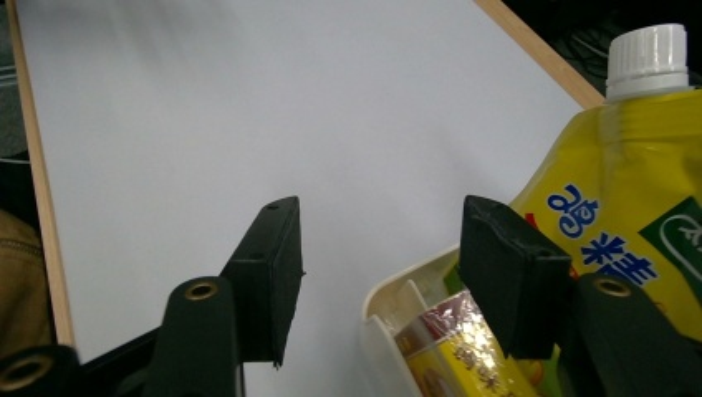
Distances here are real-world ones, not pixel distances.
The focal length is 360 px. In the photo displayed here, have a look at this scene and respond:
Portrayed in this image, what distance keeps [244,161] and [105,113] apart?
129 mm

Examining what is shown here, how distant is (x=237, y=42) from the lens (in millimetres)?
374

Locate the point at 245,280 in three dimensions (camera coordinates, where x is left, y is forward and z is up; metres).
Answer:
(0.021, 0.071, -0.016)

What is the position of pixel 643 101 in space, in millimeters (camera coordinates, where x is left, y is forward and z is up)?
(-93, 113, 31)

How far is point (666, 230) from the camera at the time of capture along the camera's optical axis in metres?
0.113

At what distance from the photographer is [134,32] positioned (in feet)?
1.181

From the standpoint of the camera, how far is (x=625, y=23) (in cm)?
182.1

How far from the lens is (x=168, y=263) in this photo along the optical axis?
0.252 metres

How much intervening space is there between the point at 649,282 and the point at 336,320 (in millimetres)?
180

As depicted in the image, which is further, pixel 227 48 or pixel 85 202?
pixel 227 48

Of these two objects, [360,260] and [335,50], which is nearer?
[360,260]

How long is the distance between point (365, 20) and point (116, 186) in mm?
319

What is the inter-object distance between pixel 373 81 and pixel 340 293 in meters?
0.225

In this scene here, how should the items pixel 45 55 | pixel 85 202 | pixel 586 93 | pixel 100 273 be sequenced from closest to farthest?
pixel 100 273
pixel 85 202
pixel 45 55
pixel 586 93

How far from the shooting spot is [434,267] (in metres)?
0.229

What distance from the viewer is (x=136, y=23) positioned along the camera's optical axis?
365mm

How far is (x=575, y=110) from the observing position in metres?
0.399
